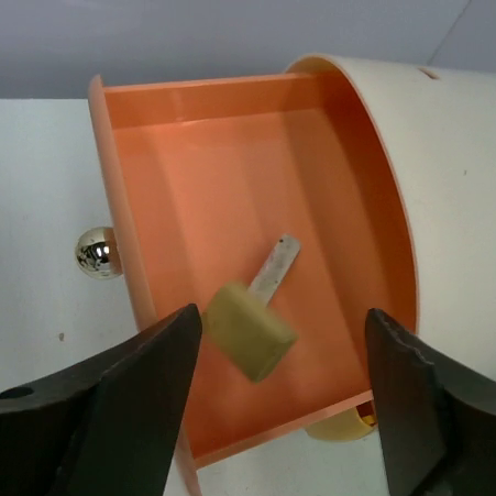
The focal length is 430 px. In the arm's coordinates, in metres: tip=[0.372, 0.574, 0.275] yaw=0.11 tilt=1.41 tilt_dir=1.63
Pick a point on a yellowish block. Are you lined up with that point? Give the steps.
Yellowish block: pixel (250, 342)
Where the gripper would land if lowered vertically: (267, 336)
Error right in the picture ≈ -0.005 m
Error up in the picture ≈ -0.001 m
Picture right, in the arm's axes = (cos(yaw), sin(yaw)) = (cos(0.11), sin(0.11)) = (0.994, 0.110)
Picture up, in the arm's axes = (-sin(yaw), cos(yaw)) = (-0.110, 0.994)
Move = error right × picture right + error up × picture up = -0.005 × (0.994, 0.110) + (-0.001) × (-0.110, 0.994) = (-0.005, -0.002) m
Goal = tip + move = (0.372, 0.574) + (-0.005, -0.002) = (0.367, 0.572) m
Length of the move = √((-0.005)² + (-0.002)²) = 0.005 m
Lined up (within 0.02 m)? 0.005 < 0.02, so yes
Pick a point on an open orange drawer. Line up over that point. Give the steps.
Open orange drawer: pixel (168, 165)
Where the gripper would land if lowered vertically: (267, 336)
Error right in the picture ≈ -0.050 m
Error up in the picture ≈ 0.104 m
Picture right, in the arm's axes = (cos(yaw), sin(yaw)) = (cos(0.11), sin(0.11)) = (0.994, 0.110)
Picture up, in the arm's axes = (-sin(yaw), cos(yaw)) = (-0.110, 0.994)
Move = error right × picture right + error up × picture up = -0.050 × (0.994, 0.110) + 0.104 × (-0.110, 0.994) = (-0.061, 0.098) m
Goal = tip + move = (0.372, 0.574) + (-0.061, 0.098) = (0.311, 0.672) m
Length of the move = √((-0.061)² + 0.098²) = 0.115 m
Already lined up (within 0.02 m)? 0.115 ≥ 0.02, so no
